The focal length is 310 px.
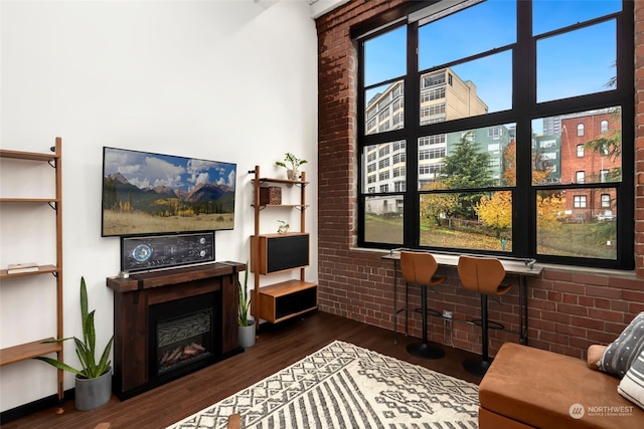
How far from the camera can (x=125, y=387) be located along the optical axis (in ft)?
8.55

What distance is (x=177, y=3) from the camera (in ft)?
10.7

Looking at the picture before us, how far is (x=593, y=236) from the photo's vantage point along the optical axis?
3002 mm

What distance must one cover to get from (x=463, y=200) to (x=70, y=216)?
399cm

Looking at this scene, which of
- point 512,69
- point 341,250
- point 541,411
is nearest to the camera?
point 541,411

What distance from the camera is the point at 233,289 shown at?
3.44 meters

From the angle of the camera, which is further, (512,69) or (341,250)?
(341,250)

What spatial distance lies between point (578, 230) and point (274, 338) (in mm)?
3438

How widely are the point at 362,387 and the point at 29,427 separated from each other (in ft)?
8.17

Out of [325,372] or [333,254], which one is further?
[333,254]

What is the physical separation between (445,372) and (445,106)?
9.92ft

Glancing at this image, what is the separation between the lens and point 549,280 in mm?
3027

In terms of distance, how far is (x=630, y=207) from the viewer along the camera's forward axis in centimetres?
282

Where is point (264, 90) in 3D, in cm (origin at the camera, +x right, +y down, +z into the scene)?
(-77, -164, 417)

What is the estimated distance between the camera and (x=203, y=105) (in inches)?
138

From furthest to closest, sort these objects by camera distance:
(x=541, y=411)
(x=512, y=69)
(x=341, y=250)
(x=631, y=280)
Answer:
(x=341, y=250)
(x=512, y=69)
(x=631, y=280)
(x=541, y=411)

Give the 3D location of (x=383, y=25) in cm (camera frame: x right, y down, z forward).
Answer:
(87, -266, 441)

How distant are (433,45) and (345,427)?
430 centimetres

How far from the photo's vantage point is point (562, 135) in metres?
3.15

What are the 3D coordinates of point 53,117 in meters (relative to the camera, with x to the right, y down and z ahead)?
(-2.15, -0.78, 2.52)

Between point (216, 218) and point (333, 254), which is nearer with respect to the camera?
point (216, 218)

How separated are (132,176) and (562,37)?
14.4ft

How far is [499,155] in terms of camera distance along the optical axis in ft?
11.6
